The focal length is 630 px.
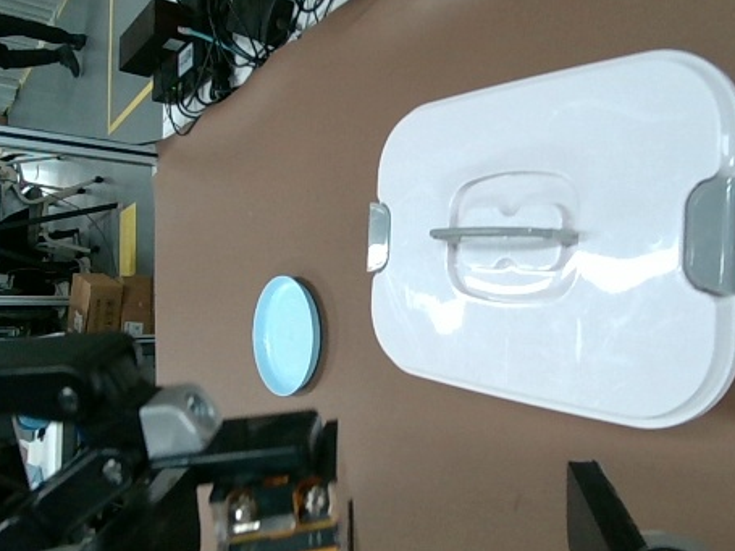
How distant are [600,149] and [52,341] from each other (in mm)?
345

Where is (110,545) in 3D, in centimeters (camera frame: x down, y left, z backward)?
(5.0, 4.7, -12.2)

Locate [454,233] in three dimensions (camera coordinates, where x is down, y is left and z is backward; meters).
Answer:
(-0.031, -0.065, -0.462)

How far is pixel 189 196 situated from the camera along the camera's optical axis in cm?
133.8

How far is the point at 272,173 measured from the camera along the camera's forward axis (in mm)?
1064

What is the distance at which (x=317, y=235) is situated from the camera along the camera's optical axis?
0.948 metres

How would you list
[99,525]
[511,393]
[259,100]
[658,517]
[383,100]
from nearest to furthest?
1. [99,525]
2. [511,393]
3. [658,517]
4. [383,100]
5. [259,100]

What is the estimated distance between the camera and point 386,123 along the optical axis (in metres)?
0.821

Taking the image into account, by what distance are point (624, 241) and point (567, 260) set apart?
0.046 m

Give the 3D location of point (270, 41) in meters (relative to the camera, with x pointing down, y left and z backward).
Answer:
(-0.400, 0.164, -1.064)

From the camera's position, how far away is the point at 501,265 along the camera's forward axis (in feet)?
1.530

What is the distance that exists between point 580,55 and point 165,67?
40.86 inches

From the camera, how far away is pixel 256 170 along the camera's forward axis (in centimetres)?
111.3

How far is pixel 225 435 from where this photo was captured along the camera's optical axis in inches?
5.54

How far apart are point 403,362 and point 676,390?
24.5 centimetres

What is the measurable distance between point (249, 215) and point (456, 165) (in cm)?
68.1

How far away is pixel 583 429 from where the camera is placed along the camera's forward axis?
572 mm

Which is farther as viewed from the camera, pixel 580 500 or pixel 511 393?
pixel 511 393

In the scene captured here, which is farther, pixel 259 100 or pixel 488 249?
pixel 259 100

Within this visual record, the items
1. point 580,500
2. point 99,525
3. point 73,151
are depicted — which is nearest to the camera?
point 580,500

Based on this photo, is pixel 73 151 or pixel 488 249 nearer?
pixel 488 249

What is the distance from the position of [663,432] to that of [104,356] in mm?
490

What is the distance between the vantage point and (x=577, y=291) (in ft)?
1.349
